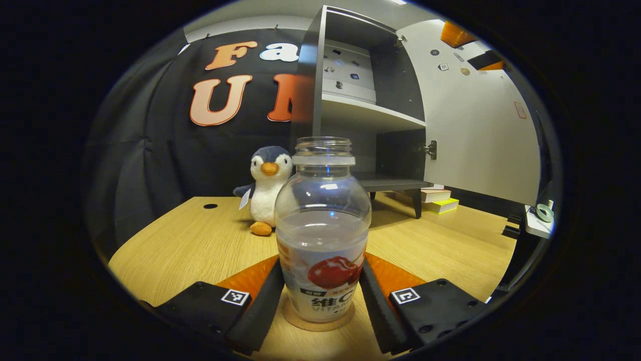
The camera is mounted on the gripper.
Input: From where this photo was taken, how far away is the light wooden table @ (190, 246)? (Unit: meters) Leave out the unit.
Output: 0.227
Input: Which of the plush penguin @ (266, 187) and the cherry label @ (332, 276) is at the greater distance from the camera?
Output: plush penguin
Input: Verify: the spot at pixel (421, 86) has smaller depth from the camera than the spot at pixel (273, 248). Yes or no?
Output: no
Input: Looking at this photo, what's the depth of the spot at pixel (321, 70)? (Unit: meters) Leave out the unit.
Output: 0.238
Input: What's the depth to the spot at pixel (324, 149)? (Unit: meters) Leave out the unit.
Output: 0.097
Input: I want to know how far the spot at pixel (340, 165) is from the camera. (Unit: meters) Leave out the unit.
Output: 0.099
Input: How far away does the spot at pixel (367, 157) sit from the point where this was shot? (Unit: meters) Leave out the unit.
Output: 0.611
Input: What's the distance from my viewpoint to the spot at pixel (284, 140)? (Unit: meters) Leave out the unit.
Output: 0.644
